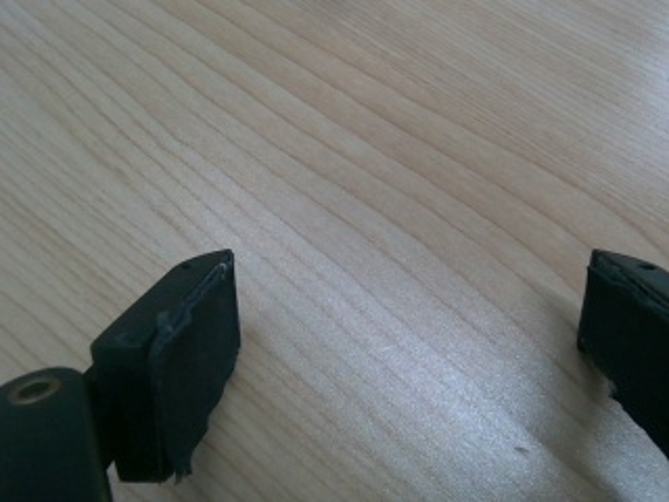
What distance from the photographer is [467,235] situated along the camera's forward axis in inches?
4.49

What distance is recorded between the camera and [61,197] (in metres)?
0.130

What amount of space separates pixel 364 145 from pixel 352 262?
0.038m

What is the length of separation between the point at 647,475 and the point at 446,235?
0.066 m

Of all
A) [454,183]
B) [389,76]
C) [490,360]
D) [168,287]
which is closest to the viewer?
[168,287]

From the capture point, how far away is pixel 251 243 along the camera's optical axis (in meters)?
0.118

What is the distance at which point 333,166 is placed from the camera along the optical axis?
12.8cm

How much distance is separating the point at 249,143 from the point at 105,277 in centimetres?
5.3

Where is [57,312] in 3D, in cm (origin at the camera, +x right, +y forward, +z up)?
(-6.6, 11.3, -1.5)

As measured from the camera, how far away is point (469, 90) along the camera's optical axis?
0.456 feet

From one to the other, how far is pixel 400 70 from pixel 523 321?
0.293 ft

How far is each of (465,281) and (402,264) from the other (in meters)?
0.016

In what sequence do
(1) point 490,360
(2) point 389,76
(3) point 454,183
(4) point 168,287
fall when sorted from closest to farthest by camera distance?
(4) point 168,287, (1) point 490,360, (3) point 454,183, (2) point 389,76

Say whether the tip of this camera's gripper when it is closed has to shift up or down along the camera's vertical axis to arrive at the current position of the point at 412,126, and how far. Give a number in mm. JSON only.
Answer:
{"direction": "up", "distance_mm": 45}

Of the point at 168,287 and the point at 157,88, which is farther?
the point at 157,88

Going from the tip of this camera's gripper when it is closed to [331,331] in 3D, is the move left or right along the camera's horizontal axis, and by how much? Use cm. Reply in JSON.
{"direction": "left", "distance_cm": 1.8}

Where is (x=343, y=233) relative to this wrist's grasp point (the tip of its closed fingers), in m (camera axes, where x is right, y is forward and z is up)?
(-0.015, 0.006, 0.013)

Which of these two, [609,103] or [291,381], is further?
[609,103]

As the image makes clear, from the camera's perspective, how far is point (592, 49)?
0.475 feet

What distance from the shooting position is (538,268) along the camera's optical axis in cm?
10.8

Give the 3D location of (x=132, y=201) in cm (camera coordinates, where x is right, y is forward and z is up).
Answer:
(-5.4, 12.7, 1.3)

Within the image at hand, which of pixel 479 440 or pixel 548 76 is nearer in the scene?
pixel 479 440

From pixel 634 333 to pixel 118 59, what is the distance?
0.168 meters

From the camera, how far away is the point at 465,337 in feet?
0.333

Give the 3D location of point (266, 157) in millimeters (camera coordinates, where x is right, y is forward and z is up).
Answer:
(-19, 131, 27)

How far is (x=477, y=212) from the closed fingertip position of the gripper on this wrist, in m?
0.028

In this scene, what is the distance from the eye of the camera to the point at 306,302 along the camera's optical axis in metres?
0.109
